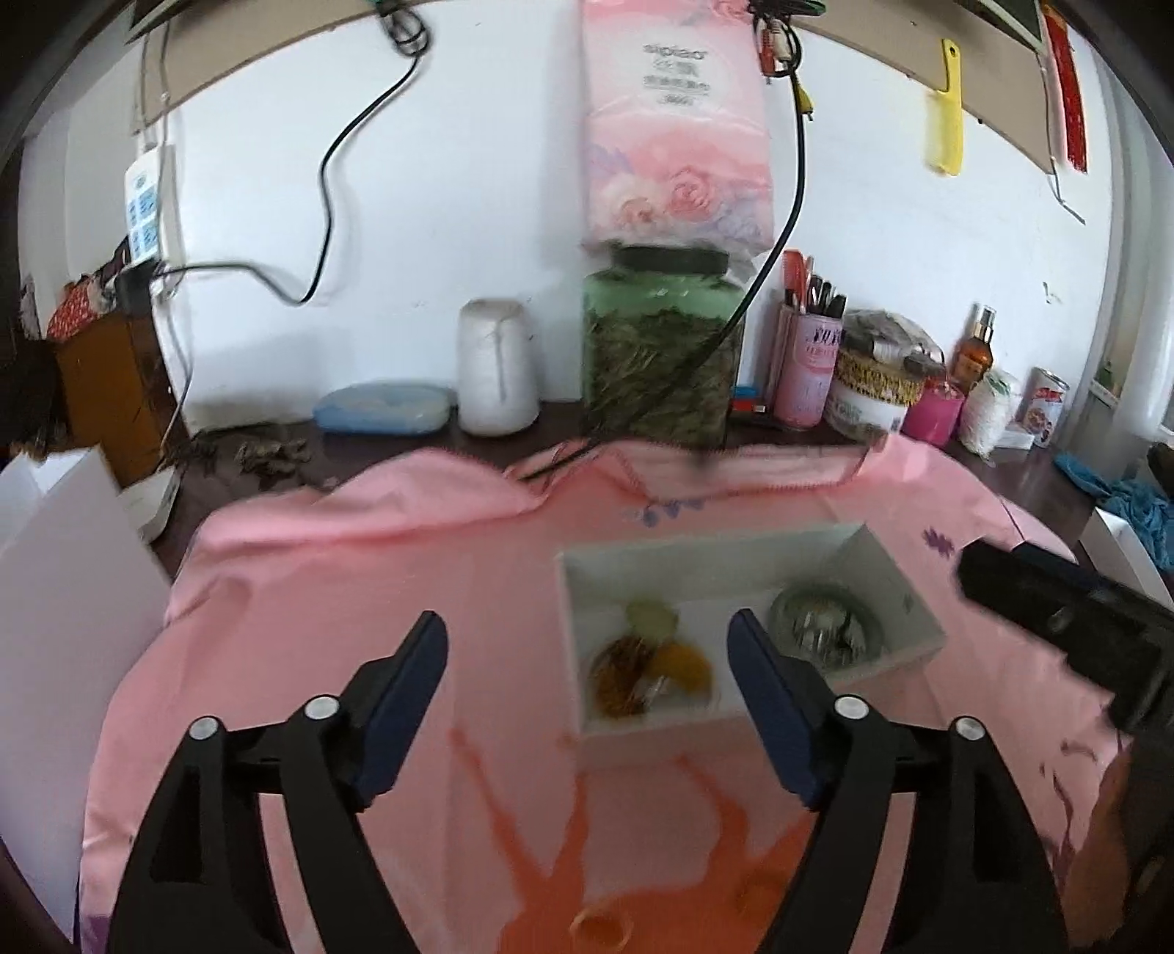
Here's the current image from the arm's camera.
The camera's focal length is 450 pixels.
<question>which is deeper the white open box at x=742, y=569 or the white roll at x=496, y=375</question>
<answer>The farther one is the white roll.</answer>
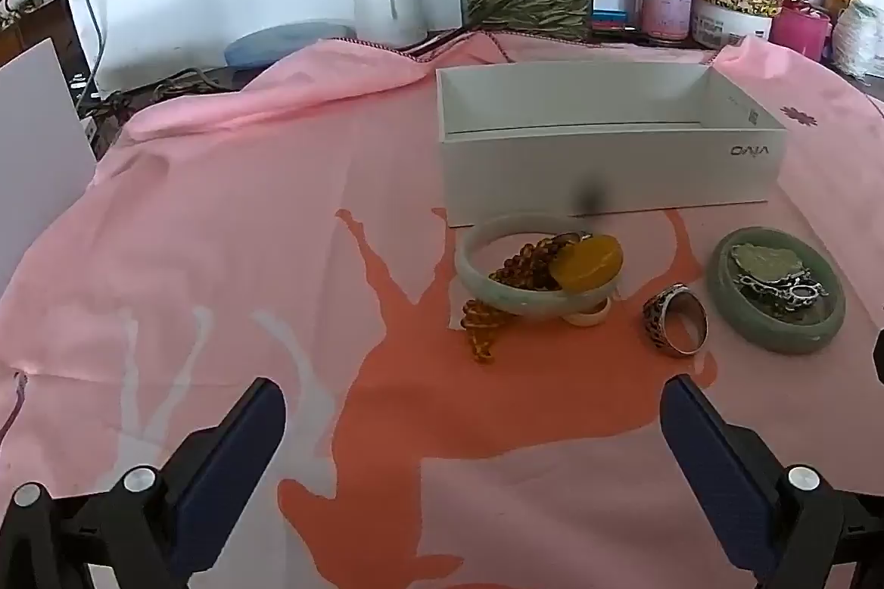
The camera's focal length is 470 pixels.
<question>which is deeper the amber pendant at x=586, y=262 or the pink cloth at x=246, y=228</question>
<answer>The farther one is the pink cloth.</answer>
